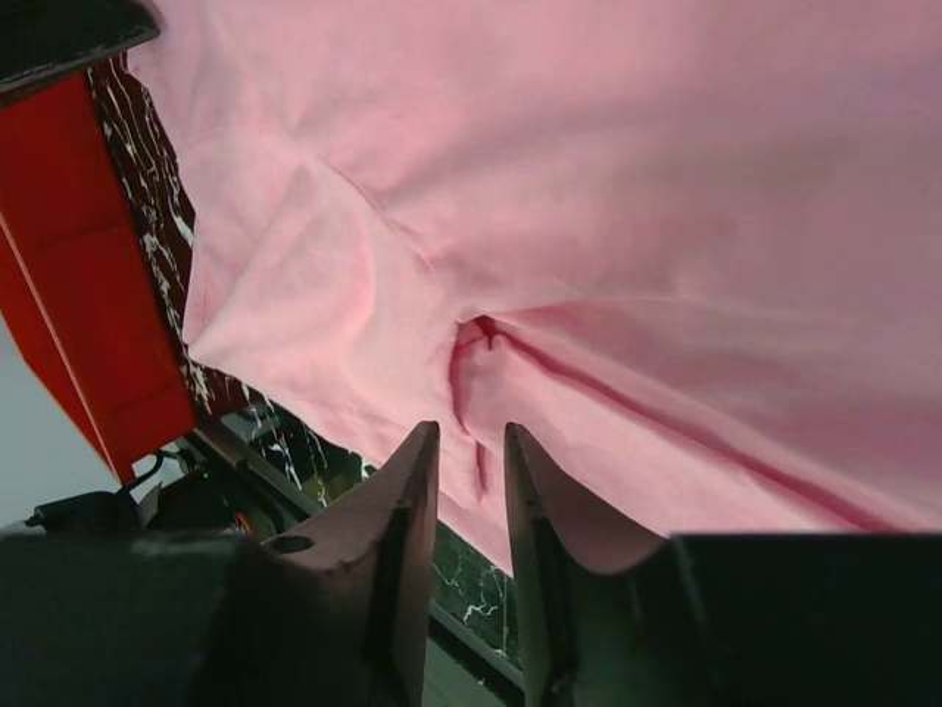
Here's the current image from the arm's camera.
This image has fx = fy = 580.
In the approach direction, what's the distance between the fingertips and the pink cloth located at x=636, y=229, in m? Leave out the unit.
0.032
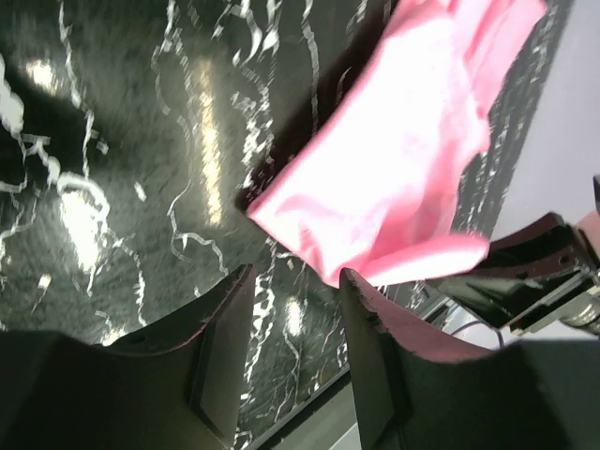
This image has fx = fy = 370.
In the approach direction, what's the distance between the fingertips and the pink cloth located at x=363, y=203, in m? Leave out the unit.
0.115
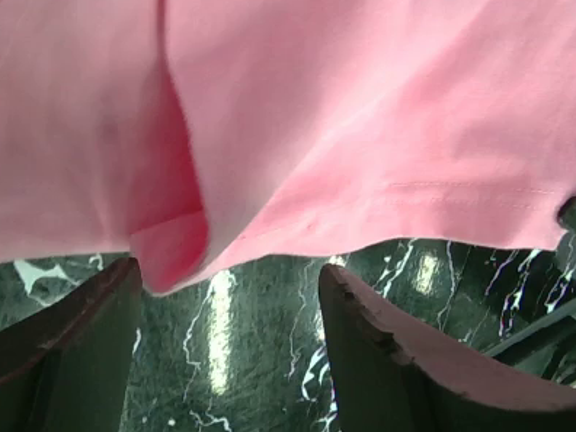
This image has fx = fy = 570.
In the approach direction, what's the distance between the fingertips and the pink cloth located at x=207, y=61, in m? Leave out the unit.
0.043
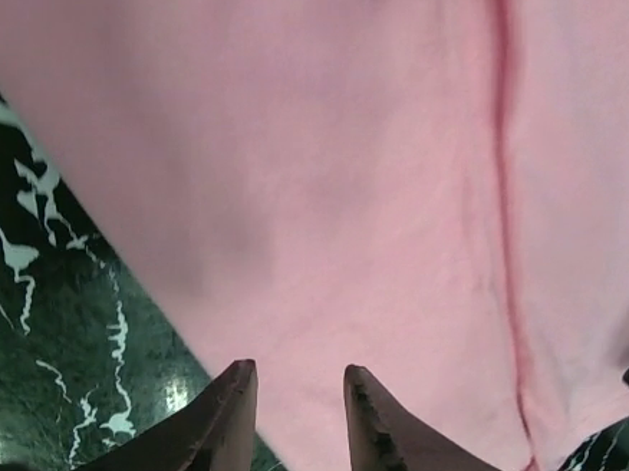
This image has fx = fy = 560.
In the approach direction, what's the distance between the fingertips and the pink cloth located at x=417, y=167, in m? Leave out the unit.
0.073
